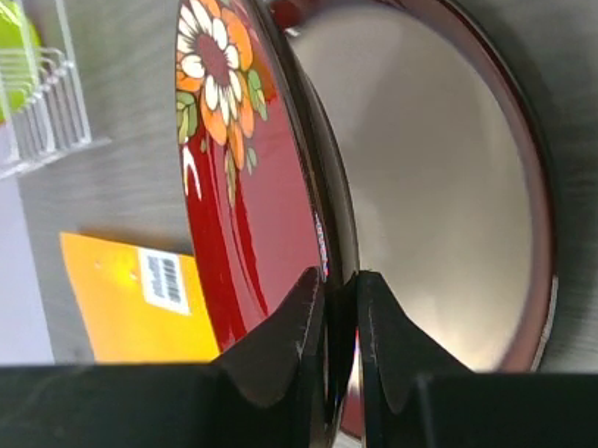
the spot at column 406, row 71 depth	0.221 metres
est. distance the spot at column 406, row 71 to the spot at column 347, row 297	0.121 metres
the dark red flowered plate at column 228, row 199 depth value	0.219 metres
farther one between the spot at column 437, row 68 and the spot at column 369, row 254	the spot at column 369, row 254
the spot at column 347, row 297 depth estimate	0.133 metres
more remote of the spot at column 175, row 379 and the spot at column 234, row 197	the spot at column 234, row 197
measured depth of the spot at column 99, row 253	0.522 metres
